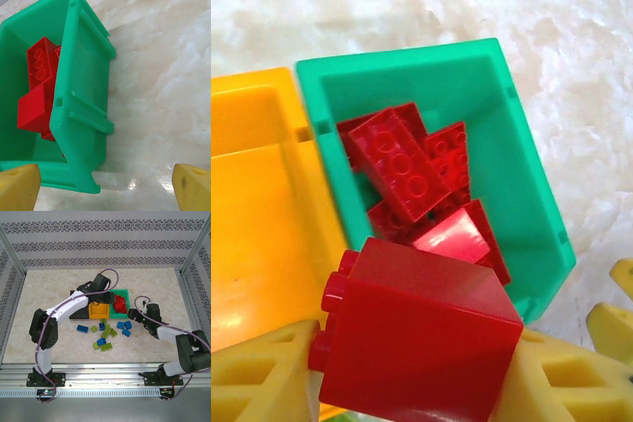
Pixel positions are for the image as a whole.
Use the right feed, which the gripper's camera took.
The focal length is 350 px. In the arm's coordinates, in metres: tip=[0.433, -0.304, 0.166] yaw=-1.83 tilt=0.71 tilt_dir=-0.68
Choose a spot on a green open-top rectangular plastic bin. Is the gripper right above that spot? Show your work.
Green open-top rectangular plastic bin: pixel (526, 184)
Spot straight below the gripper: (403, 340)
Offset right in the picture ≈ 0.101 m
Offset up in the picture ≈ 0.072 m
Picture right, in the arm's axes = (cos(yaw), sin(yaw)) = (cos(-1.83), sin(-1.83)) = (-0.256, -0.967)
Picture up, in the arm's axes = (-sin(yaw), cos(yaw)) = (0.967, -0.256)
Move = offset right × picture right + offset up × picture up = 0.101 × (-0.256, -0.967) + 0.072 × (0.967, -0.256) = (0.044, -0.116) m
Goal = tip + move = (0.433, -0.304) + (0.044, -0.116) = (0.477, -0.420) m
Length of the move = √(0.044² + (-0.116)²) = 0.124 m
Lined up (within 0.02 m)? 0.124 ≥ 0.02, so no
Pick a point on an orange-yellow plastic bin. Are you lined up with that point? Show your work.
Orange-yellow plastic bin: pixel (214, 221)
Spot straight below the gripper: (403, 340)
Offset right in the picture ≈ -0.073 m
Offset up in the picture ≈ 0.051 m
Picture right, in the arm's axes = (cos(yaw), sin(yaw)) = (cos(-1.83), sin(-1.83)) = (-0.256, -0.967)
Picture up, in the arm's axes = (-sin(yaw), cos(yaw)) = (0.967, -0.256)
Move = offset right × picture right + offset up × picture up = -0.073 × (-0.256, -0.967) + 0.051 × (0.967, -0.256) = (0.068, 0.058) m
Goal = tip + move = (0.433, -0.304) + (0.068, 0.058) = (0.501, -0.246) m
Length of the move = √(0.068² + 0.058²) = 0.089 m
Lined up (within 0.02 m)? 0.089 ≥ 0.02, so no
